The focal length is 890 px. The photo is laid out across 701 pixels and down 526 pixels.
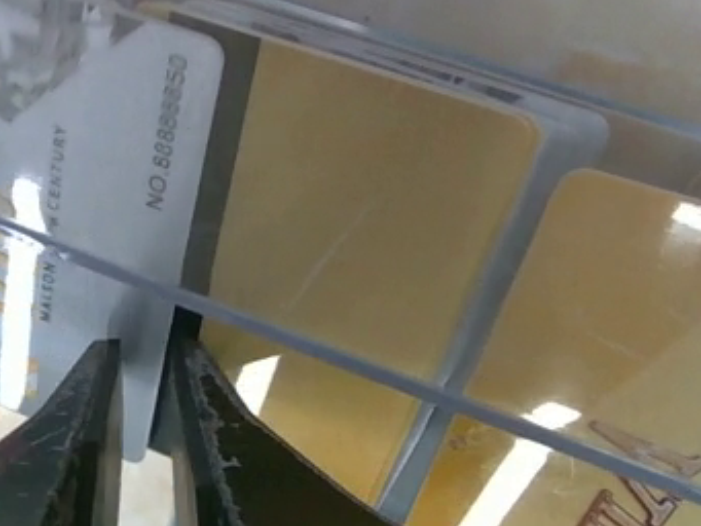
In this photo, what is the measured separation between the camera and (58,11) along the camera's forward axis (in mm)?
113

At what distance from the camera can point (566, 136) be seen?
110mm

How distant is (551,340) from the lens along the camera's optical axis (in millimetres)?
125

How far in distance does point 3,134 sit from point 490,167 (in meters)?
0.070

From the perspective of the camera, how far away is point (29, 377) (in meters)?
0.155

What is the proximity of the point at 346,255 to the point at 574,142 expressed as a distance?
0.033 metres

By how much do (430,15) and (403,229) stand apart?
0.092 feet

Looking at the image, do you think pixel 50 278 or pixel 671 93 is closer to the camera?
pixel 671 93

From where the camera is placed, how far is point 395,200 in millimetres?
118

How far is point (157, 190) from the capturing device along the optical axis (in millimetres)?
126

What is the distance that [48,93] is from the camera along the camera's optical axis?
12.1 cm

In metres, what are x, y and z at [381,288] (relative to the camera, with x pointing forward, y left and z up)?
(0.127, -0.004, -0.003)

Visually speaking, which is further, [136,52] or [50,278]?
[50,278]

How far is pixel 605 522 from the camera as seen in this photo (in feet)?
0.468

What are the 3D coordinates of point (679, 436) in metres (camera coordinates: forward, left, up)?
(0.130, -0.043, -0.023)

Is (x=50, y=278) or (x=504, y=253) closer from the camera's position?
(x=504, y=253)

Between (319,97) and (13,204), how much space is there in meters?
0.054

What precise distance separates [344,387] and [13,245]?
0.190 feet

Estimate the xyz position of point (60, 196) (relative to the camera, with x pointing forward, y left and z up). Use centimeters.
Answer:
(13.0, 4.4, 1.0)

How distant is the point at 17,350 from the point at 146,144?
5.4cm

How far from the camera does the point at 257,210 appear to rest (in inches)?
4.91
